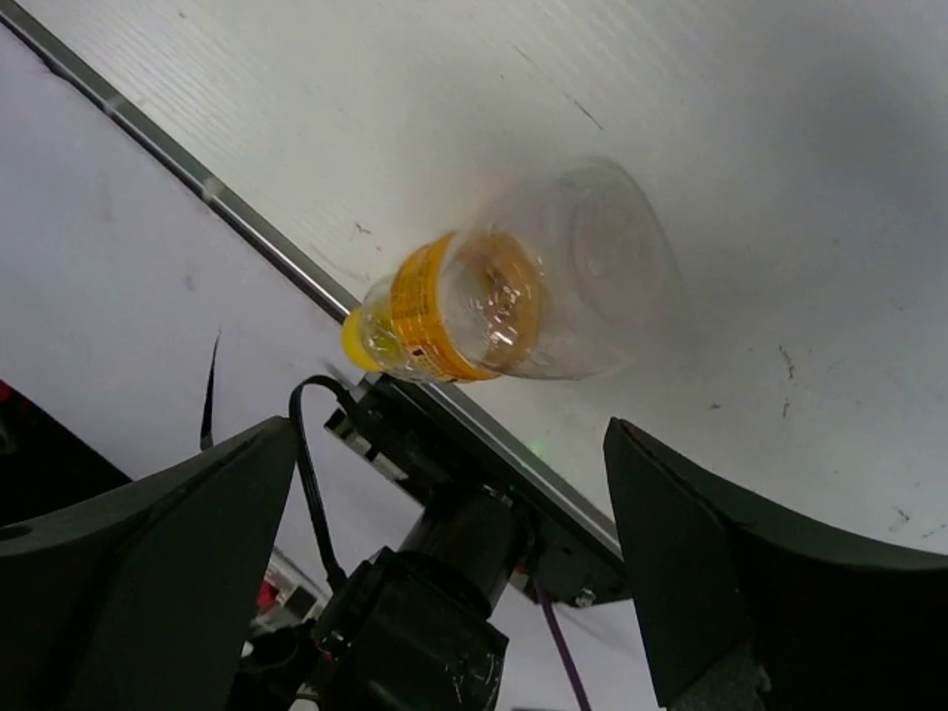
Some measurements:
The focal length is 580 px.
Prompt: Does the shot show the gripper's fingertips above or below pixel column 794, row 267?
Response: below

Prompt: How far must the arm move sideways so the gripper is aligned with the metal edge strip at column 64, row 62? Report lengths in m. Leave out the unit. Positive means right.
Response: -0.200

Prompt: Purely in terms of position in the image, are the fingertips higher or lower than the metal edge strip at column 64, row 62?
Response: lower

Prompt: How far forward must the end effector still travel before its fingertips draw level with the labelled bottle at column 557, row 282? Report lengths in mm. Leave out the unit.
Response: 48

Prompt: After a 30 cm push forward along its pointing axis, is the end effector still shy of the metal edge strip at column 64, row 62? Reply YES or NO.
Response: NO

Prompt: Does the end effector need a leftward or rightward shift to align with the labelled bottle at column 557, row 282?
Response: right

